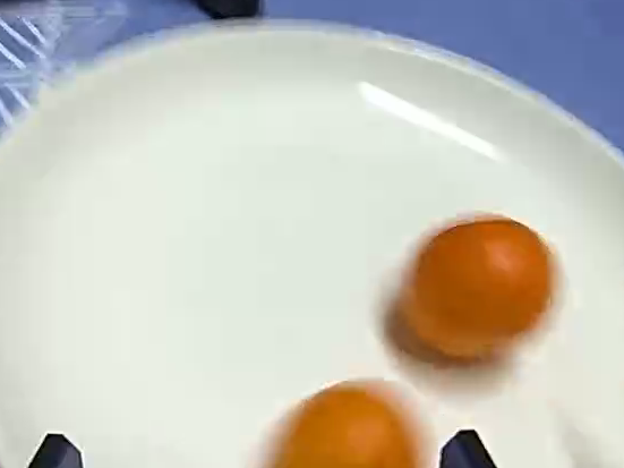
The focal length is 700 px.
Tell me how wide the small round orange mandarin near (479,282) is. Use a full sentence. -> The width of the small round orange mandarin near (479,282) is 0.040 m.
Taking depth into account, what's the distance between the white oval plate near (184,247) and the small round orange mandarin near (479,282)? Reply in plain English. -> Straight-line distance, the white oval plate near (184,247) to the small round orange mandarin near (479,282): 0.096 m.
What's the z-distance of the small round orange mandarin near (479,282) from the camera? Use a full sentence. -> The depth of the small round orange mandarin near (479,282) is 0.183 m.
